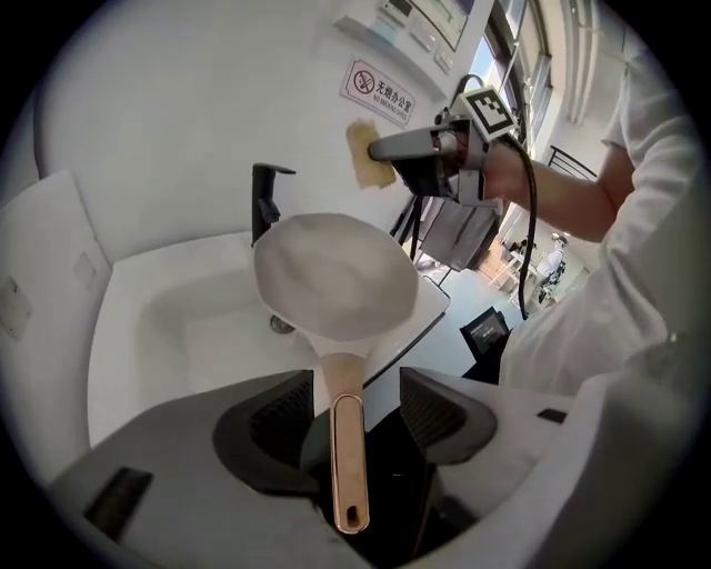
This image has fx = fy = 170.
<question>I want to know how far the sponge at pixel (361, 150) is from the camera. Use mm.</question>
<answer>The depth is 178 mm.</answer>
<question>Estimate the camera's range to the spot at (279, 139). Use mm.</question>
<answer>About 280 mm from the camera.</answer>
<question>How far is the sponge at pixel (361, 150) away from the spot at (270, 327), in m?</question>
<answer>Best guess: 0.371 m.</answer>
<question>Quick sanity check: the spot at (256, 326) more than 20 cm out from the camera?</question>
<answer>Yes.</answer>
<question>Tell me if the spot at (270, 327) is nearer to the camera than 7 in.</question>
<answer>No.</answer>
